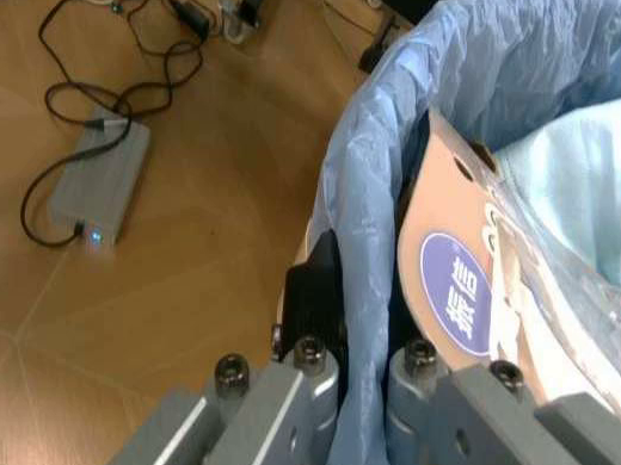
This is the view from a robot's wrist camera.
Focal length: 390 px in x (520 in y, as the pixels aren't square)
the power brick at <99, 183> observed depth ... 866 mm
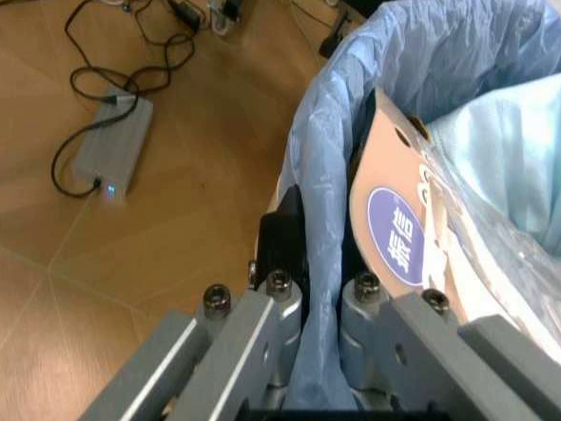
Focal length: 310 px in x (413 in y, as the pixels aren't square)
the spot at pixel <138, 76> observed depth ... 1038 mm
